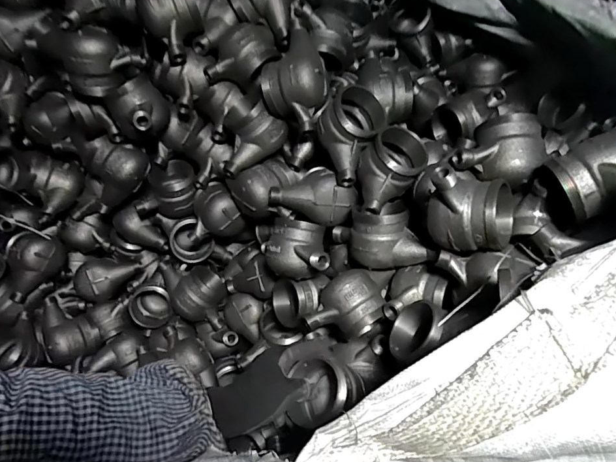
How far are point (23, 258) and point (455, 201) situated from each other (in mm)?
711

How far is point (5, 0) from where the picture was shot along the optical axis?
0.673 metres

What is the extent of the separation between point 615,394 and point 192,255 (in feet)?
2.131

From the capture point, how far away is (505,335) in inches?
12.33

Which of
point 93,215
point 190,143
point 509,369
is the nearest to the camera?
point 509,369

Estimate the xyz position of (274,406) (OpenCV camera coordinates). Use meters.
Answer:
(-0.036, 0.185, 0.426)

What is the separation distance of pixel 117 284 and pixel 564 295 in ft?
2.423

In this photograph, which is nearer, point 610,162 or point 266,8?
point 610,162

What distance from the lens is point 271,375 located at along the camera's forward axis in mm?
447

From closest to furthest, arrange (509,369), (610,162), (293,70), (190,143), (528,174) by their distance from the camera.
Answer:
(509,369)
(610,162)
(528,174)
(293,70)
(190,143)

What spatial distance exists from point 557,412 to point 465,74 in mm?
726

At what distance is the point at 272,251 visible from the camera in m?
0.591

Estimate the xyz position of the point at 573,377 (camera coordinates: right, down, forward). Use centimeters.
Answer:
(19.0, 10.5, 29.7)

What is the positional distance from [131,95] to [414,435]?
1.868ft

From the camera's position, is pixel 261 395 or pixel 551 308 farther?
pixel 261 395

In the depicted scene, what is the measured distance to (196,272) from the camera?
2.446 ft

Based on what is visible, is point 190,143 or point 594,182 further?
point 190,143

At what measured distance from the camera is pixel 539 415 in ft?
0.979

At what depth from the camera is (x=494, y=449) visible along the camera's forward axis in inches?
12.05

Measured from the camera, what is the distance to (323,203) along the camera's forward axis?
597mm

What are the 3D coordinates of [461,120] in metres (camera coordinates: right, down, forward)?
(0.241, -0.173, 0.666)

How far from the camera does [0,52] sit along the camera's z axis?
689 mm

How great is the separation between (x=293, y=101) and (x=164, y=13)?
214 millimetres
